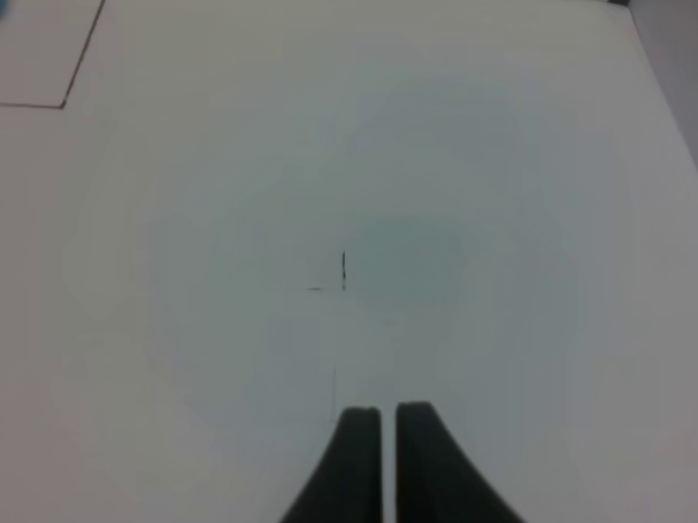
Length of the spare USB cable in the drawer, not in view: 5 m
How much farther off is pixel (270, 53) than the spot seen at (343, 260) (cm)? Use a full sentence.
From the camera, pixel (270, 53) is more distant than the spot seen at (343, 260) by 12.1 cm.

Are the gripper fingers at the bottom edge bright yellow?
No, the fingers at the bottom edge are black.

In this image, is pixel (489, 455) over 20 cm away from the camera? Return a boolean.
true

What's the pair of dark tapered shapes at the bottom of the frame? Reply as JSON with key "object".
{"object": "gripper fingers"}

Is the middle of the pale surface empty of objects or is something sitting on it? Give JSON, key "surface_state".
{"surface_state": "empty"}

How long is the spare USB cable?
The spare USB cable is 5 m long.

